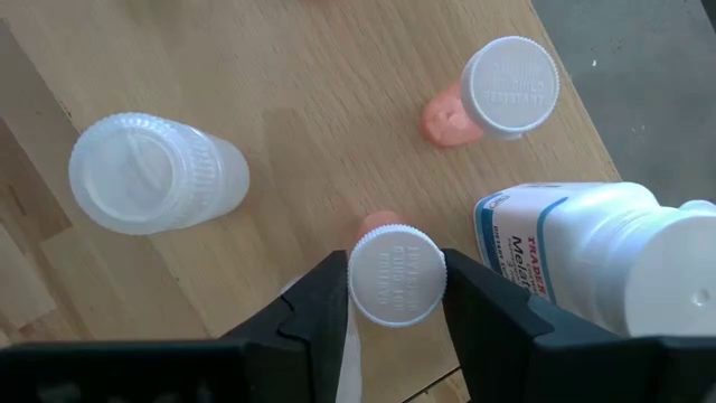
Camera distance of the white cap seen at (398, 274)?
About 9.5 cm.
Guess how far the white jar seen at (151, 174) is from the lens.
About 9.0 cm.
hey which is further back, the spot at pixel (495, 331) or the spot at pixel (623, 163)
The spot at pixel (623, 163).
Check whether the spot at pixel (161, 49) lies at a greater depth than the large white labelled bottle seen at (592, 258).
Yes.
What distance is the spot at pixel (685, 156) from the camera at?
About 123.4 cm.
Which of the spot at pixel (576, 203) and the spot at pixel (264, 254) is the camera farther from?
The spot at pixel (264, 254).
